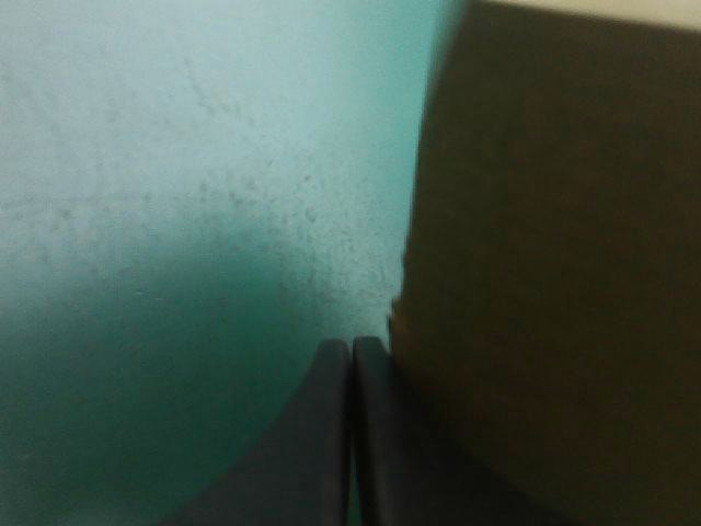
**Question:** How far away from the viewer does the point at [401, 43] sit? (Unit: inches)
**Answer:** 18.9 inches

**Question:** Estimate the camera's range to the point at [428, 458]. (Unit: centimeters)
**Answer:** 7.3 centimeters

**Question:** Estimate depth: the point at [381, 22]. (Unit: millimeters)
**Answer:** 462 millimeters

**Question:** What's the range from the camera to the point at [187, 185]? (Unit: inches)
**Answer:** 11.3 inches

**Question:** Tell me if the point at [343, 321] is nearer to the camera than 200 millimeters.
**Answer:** no

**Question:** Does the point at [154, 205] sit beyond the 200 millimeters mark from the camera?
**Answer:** yes

